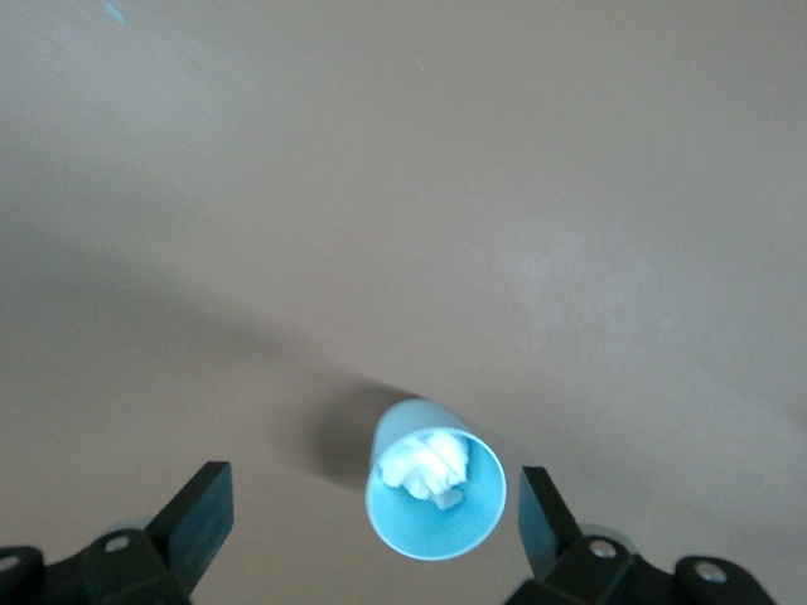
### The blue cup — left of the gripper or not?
no

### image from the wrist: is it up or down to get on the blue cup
down

